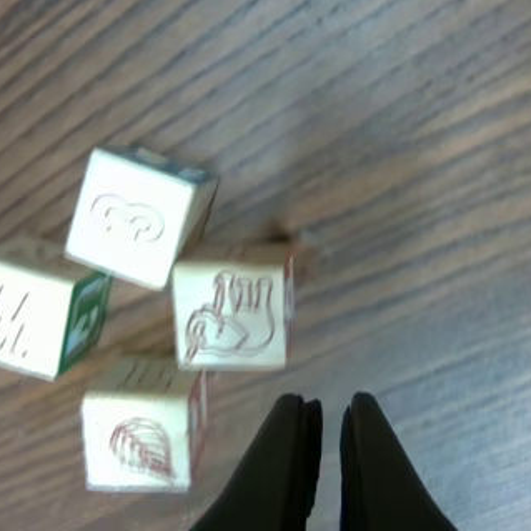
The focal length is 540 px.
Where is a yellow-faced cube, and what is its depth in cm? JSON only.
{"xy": [147, 400], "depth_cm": 15.1}
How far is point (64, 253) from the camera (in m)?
0.17
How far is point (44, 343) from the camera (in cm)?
15.0
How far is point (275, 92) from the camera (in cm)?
16.3
